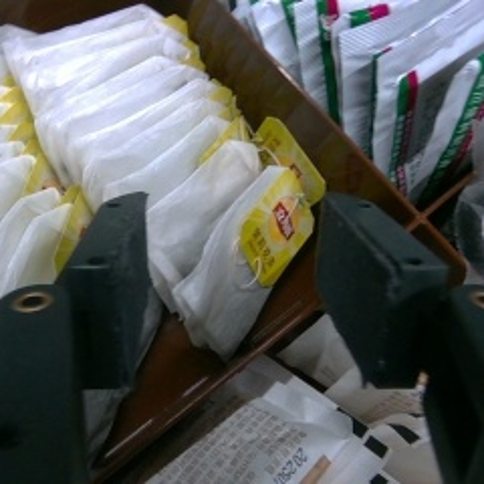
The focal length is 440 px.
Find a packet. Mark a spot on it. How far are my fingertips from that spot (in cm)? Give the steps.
Where the fingertips would meet: pixel (243, 267), depth: about 11.2 cm
Packet: pixel (261, 232), depth: about 13.2 cm
Forward = object depth - fingertip depth = 13.2 - 11.2 = 2.0 cm
Right of the fingertips: about 0.7 cm
Down from the fingertips: about -0.9 cm
Straight-line distance = sqrt(forward^2 + right^2 + down^2) = sqrt(2.0^2 + 0.7^2 + (-0.9)^2) = 2.3 cm
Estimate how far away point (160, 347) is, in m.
0.139
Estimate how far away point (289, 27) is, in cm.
13.6
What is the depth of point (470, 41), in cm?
13.2
